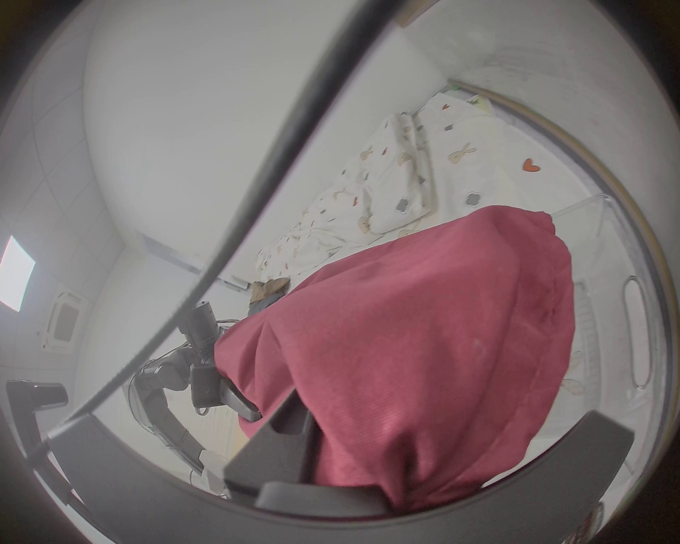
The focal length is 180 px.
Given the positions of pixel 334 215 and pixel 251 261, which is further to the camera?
pixel 251 261

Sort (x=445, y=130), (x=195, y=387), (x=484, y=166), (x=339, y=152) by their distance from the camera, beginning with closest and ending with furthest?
(x=195, y=387) → (x=484, y=166) → (x=445, y=130) → (x=339, y=152)

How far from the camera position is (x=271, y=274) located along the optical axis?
1.425m

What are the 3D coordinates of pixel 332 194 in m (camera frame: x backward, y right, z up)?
(-0.905, -0.037, 0.402)

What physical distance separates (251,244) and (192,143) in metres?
1.017

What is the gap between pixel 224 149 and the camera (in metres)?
0.867

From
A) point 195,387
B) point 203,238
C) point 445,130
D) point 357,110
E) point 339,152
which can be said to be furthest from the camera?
point 203,238

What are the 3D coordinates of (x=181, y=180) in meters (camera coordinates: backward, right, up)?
(-1.021, -1.191, 0.692)

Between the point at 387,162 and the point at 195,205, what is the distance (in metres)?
1.541

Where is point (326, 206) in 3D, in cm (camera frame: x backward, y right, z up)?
(-94.3, -7.2, 35.2)

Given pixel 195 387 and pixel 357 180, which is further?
pixel 357 180

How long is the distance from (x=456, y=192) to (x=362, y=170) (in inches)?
20.91

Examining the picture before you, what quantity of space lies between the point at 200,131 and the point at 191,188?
0.506 metres

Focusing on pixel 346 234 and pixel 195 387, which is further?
pixel 346 234

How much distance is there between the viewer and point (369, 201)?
0.589 m

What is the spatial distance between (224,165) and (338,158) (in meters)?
0.731

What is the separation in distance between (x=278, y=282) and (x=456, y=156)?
3.431ft

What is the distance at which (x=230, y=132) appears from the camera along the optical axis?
0.784 m

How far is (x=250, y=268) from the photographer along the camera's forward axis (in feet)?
6.856

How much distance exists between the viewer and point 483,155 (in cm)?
32.5

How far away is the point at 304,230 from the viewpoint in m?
1.074

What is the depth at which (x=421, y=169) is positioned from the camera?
17.87 inches

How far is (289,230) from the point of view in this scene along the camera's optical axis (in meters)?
1.478
